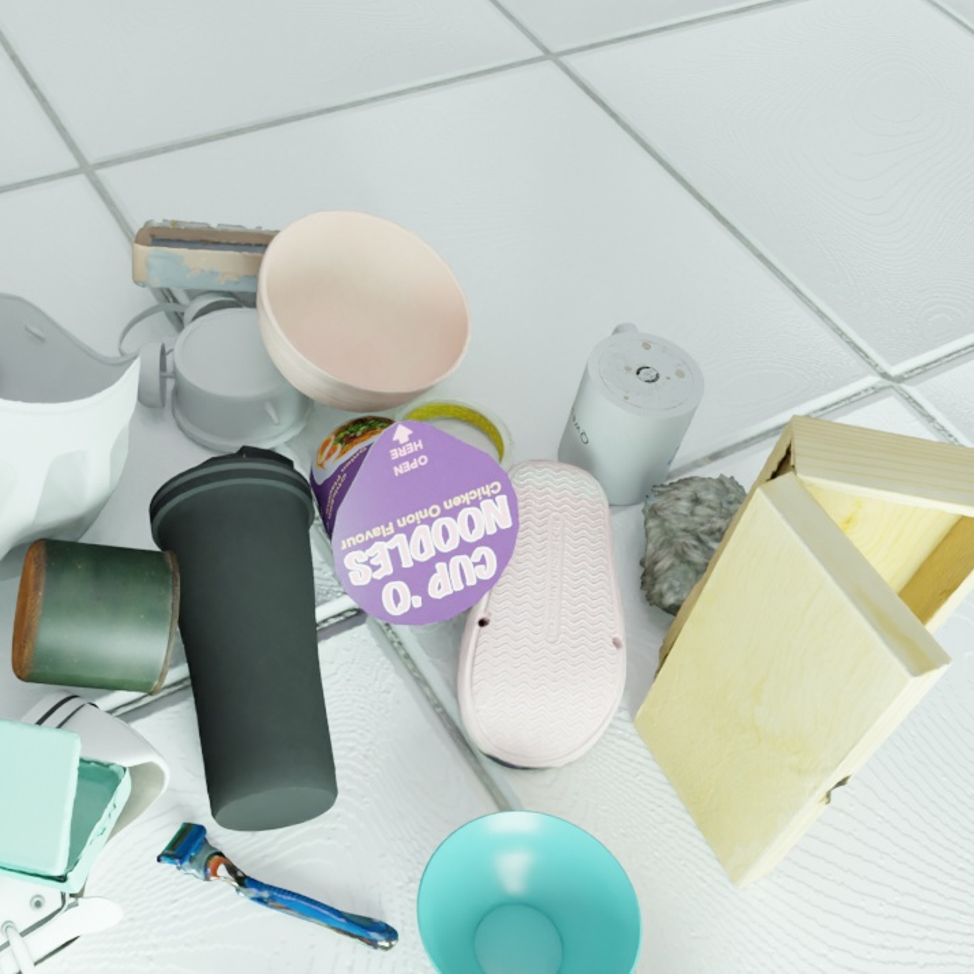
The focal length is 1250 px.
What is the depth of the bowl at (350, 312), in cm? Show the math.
Edge pixels: (257, 310), (468, 310)
Real size across the view: about 14.7 cm
Size in the image = 468 - 257 = 211 px
Distance = focal length * real size / size in the image = 1250 * 14.7 / 211 = 87.1 cm
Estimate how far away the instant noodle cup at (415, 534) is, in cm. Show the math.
Edge pixels: (318, 511), (519, 511)
Real size across the view: about 13.0 cm
Size in the image = 519 - 318 = 201 px
Distance = focal length * real size / size in the image = 1250 * 13.0 / 201 = 80.8 cm
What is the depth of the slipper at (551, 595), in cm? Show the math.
Edge pixels: (565, 463), (530, 768)
Real size across the view: about 20.1 cm
Size in the image = sqrt((565 - 530)^2 + (768 - 463)^2) = 307 px
Distance = focal length * real size / size in the image = 1250 * 20.1 / 307 = 81.8 cm
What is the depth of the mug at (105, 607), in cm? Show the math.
Edge pixels: (14, 614), (178, 614)
Real size across the view: about 9.6 cm
Size in the image = 178 - 14 = 164 px
Distance = focal length * real size / size in the image = 1250 * 9.6 / 164 = 73.2 cm
